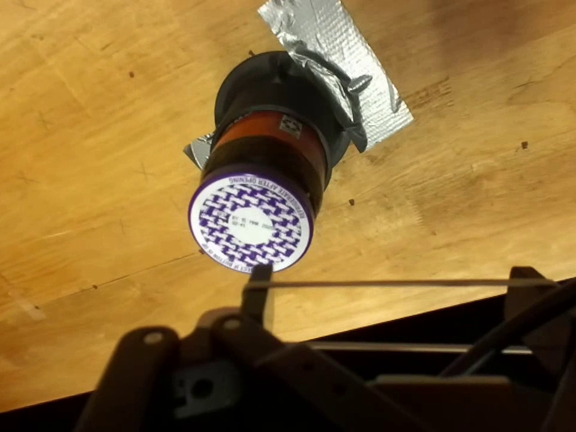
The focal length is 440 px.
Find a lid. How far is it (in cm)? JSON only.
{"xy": [251, 218], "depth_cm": 22.3}
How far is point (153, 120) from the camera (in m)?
0.34
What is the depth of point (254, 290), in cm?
13.6
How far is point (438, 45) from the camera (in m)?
0.30
